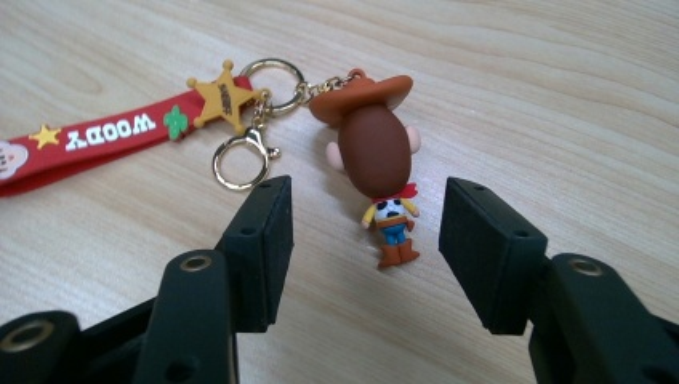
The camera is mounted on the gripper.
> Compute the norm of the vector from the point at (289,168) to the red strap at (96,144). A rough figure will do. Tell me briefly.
Somewhere around 8 cm.
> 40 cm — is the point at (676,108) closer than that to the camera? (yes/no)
yes
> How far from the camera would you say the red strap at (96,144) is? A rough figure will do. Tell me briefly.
Close to 14 cm.
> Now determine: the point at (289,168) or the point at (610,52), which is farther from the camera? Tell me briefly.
Looks like the point at (610,52).
